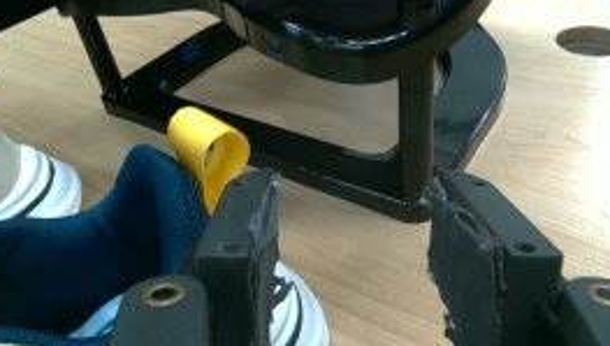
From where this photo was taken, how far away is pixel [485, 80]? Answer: Depth: 32.9 cm.
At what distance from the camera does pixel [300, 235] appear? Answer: Maybe 26.5 cm.
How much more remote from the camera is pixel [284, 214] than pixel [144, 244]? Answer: About 10.7 cm.
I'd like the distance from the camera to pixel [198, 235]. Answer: About 14.6 cm.
